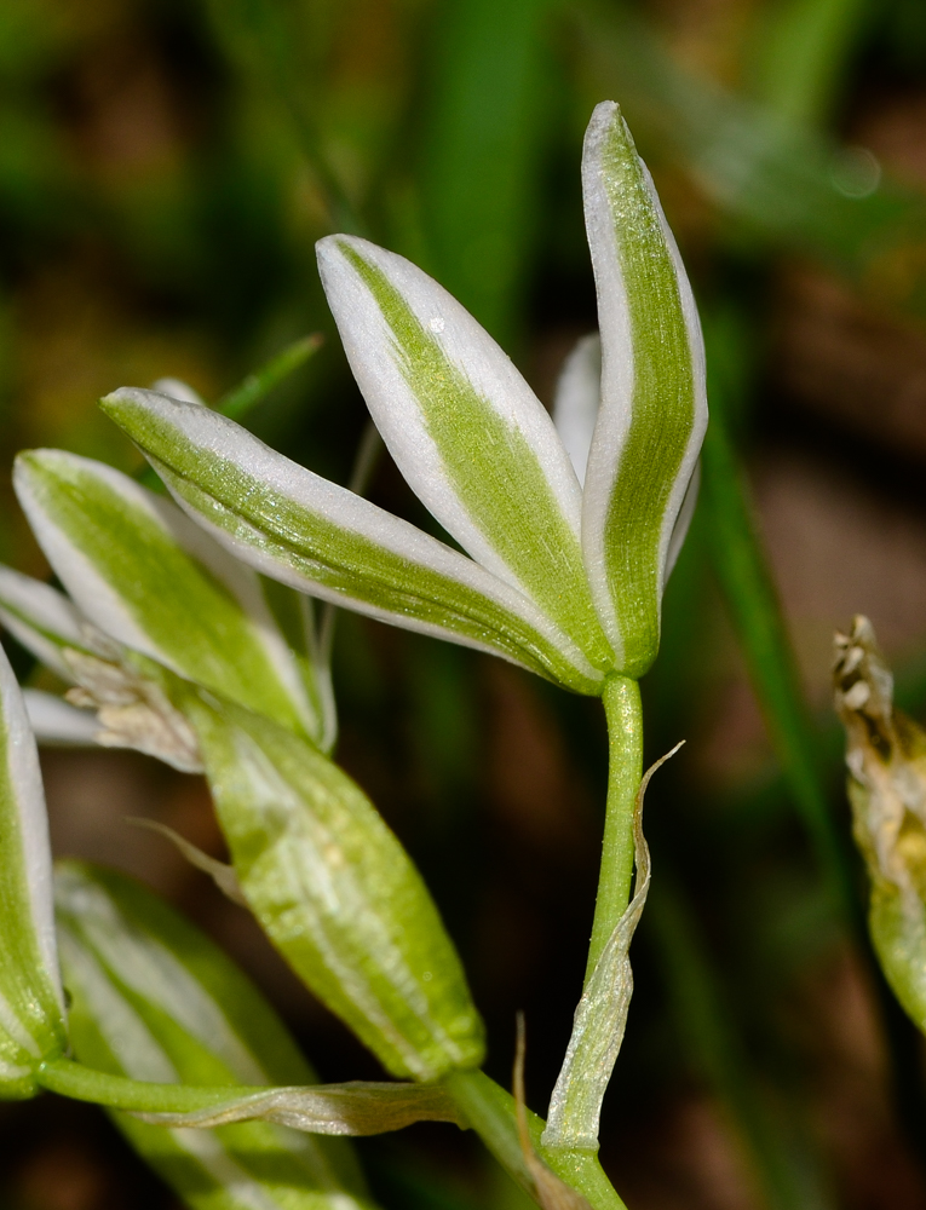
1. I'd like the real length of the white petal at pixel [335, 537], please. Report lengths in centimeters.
Maybe 2 centimeters.
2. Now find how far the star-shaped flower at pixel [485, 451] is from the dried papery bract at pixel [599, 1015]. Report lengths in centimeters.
2 centimeters
